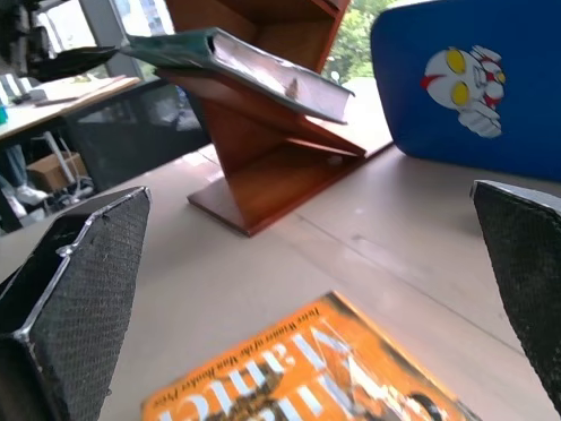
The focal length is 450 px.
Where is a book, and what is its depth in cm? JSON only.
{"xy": [309, 93], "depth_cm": 42.6}
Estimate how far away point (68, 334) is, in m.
0.07
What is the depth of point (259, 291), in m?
0.35
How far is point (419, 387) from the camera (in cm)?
23.0
